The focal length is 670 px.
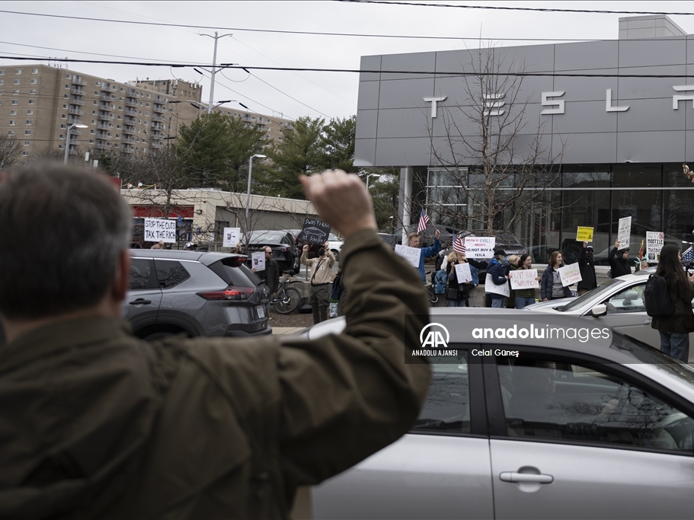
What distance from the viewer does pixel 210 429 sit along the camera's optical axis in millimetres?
1173

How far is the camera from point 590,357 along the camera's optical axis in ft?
11.1

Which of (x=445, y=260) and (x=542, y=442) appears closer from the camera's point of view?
(x=542, y=442)

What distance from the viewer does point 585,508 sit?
309cm

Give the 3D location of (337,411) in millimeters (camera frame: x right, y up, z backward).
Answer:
(-17, -289, -1283)

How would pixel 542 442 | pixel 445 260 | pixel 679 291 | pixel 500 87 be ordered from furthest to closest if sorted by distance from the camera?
pixel 500 87
pixel 445 260
pixel 679 291
pixel 542 442

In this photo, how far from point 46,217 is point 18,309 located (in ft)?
0.57

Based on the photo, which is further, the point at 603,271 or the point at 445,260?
the point at 603,271

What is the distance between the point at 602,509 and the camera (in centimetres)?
309

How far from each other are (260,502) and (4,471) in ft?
1.42

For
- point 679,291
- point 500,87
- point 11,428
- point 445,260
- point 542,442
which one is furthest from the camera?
point 500,87

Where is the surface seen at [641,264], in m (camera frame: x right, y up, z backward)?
(8.11, -0.13, -18.50)

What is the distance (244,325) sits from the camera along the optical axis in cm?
980

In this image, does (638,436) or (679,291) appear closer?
(638,436)

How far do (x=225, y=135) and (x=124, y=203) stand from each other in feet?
205

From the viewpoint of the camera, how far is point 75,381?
1089mm

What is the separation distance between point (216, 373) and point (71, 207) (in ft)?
1.26

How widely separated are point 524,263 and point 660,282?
18.4 ft

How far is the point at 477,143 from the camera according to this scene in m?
25.2

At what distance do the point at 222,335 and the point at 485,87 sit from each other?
17.7 metres

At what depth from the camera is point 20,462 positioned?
3.52ft

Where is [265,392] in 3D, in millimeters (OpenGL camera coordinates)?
(-149, -242, -1225)

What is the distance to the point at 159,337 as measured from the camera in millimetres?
9175
